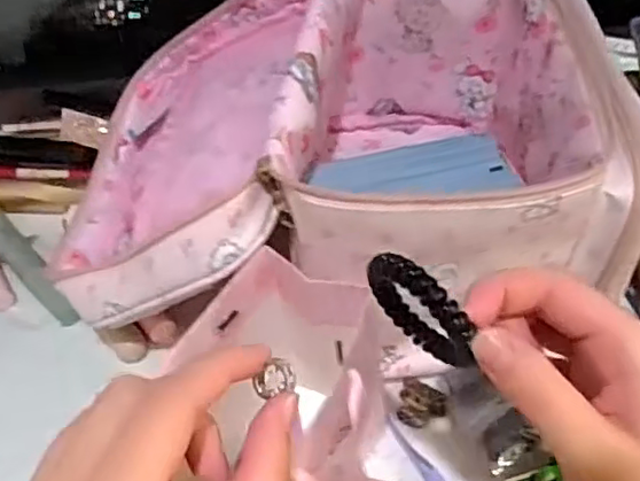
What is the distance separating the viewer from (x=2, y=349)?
0.45 meters

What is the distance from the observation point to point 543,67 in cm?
41.8

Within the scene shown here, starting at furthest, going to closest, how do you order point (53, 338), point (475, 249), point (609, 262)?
point (53, 338)
point (609, 262)
point (475, 249)

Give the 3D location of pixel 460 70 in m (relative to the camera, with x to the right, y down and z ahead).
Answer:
(0.100, -0.117, 0.516)

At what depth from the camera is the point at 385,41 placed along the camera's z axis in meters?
0.52

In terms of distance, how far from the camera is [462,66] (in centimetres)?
51.4

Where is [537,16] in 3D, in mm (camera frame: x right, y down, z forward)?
(127, -127, 428)

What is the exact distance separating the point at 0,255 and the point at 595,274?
0.39 metres

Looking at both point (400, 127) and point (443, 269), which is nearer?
point (443, 269)

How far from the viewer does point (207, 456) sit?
20.7 centimetres

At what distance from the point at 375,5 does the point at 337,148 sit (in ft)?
0.33

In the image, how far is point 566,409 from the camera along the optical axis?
0.21 m

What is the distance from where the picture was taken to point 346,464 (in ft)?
1.02

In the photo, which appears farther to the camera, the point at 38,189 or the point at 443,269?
the point at 38,189

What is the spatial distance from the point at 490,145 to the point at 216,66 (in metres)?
0.18

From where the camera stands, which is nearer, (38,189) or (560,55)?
(560,55)

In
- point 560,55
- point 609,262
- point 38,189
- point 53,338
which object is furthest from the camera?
point 38,189

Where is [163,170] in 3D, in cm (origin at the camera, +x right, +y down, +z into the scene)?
(-8.8, -3.8, 41.6)

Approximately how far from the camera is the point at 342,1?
446 millimetres

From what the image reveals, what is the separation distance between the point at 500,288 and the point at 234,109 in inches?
9.47

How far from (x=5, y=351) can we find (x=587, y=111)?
370 mm

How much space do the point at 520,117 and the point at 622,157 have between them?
0.352ft

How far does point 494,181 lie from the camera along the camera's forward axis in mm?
402
